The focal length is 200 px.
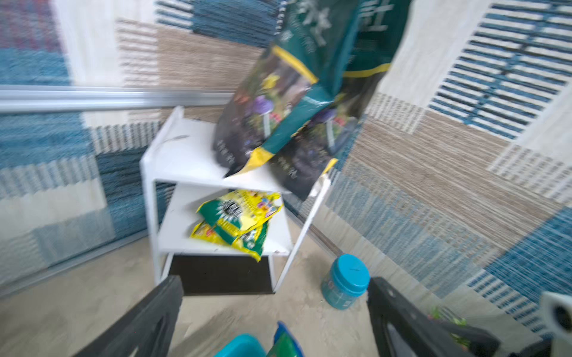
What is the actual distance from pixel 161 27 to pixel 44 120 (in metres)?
0.26

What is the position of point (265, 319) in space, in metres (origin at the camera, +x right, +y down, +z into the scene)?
(-0.027, 0.338, 0.496)

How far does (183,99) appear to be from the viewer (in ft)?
1.54

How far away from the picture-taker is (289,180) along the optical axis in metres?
0.32

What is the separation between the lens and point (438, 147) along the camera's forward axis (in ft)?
1.57

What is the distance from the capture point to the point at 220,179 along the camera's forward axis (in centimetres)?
31.6

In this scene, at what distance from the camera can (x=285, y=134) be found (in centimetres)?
27.3

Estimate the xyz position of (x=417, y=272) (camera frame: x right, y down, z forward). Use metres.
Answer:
(0.407, 0.267, 0.578)

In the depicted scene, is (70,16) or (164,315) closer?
(164,315)

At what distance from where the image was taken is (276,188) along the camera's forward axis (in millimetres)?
341

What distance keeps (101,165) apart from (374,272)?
826 millimetres

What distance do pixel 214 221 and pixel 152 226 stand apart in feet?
0.36

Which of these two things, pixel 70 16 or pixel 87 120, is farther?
pixel 87 120

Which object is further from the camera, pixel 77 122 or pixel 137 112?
pixel 137 112

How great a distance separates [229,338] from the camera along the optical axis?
45.0cm

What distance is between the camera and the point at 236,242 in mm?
398

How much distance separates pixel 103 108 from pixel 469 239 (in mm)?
834

